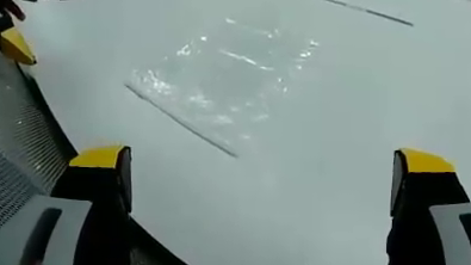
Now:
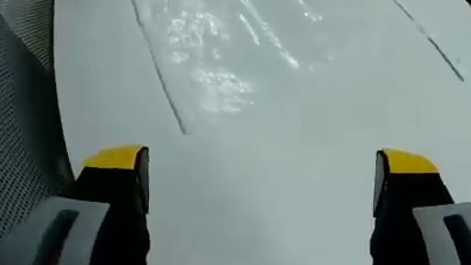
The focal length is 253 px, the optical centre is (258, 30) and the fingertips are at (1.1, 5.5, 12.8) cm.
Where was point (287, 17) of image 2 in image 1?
[251, 44]
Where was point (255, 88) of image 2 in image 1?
[266, 105]
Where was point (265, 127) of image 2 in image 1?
[291, 125]
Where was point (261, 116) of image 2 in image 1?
[282, 123]
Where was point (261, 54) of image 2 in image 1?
[251, 78]
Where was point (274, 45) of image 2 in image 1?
[257, 69]
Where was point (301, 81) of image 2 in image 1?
[295, 86]
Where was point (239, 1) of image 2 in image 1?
[208, 48]
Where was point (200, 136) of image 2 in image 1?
[248, 155]
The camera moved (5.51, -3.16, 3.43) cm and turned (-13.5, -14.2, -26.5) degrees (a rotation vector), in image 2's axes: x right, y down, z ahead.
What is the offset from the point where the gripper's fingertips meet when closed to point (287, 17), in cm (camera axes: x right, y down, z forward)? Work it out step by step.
In image 1: (251, 44)
Lens distortion: small
With the camera's turn undone = (251, 44) rotated by (13.5, 14.2, 26.5) degrees = (321, -5)
Shift in x = 321 − 287 = 34 px
Pixels from centre = 321 − 258 = 63 px
Depth = (focal length × move right − pixels from centre × move ahead) ÷ shift = (253 × 5.51 − 63 × 3.43) ÷ 34 = (1394.03 − 216.09) ÷ 34 = 1177.94 ÷ 34 = 34.6 cm
Right of the camera = (x − centre x) × depth ÷ focal length = (287 − 258) × 34.6 ÷ 253 = 4.0 cm
Down from the camera = (y − centre y) × depth ÷ focal length = (17 − 30) × 34.6 ÷ 253 = -1.8 cm
From the fingertips = (right, down, depth) − fingertips = (4.0, -1.8, 34.6) − (1.1, 5.5, 12.8) = (2.9, -7.3, 21.8) cm
Is that point where the fingertips would close? no
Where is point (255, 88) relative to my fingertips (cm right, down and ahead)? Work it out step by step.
In image 1: (266, 105)
Lens distortion: small
With the camera's turn undone = (266, 105) rotated by (13.5, 14.2, 26.5) degrees = (306, 56)
Shift in x = 306 − 255 = 51 px
Pixels from centre = 306 − 258 = 48 px
Depth = (focal length × move right − pixels from centre × move ahead) ÷ shift = (253 × 5.51 − 48 × 3.43) ÷ 51 = (1394.03 − 164.64) ÷ 51 = 1229.39 ÷ 51 = 24.1 cm
Right of the camera = (x − centre x) × depth ÷ focal length = (255 − 258) × 24.1 ÷ 253 = -0.3 cm
Down from the camera = (y − centre y) × depth ÷ focal length = (88 − 30) × 24.1 ÷ 253 = 5.5 cm
From the fingertips = (right, down, depth) − fingertips = (-0.3, 5.5, 24.1) − (1.1, 5.5, 12.8) = (-1.4, 0.0, 11.3) cm
Is that point where the fingertips would close? no
